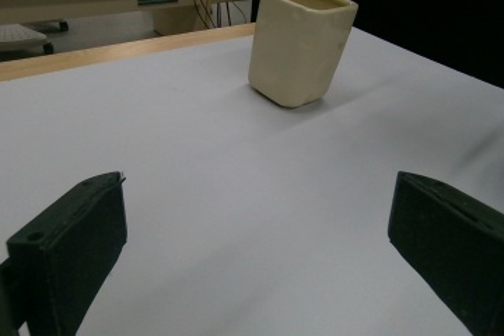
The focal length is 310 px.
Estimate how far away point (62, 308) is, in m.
0.063
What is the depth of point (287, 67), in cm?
31.3
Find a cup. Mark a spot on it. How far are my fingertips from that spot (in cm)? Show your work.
Where the fingertips would meet: at (251, 188), depth ≈ 11.4 cm
Cup: at (300, 48), depth ≈ 29.4 cm
Forward = object depth - fingertip depth = 29.4 - 11.4 = 18.0 cm
Right of the fingertips ≈ 6.3 cm
Down from the fingertips ≈ -12.4 cm
Straight-line distance = sqrt(forward^2 + right^2 + down^2) = sqrt(18.0^2 + 6.3^2 + (-12.4)^2) = 22.7 cm
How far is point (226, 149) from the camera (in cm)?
28.6
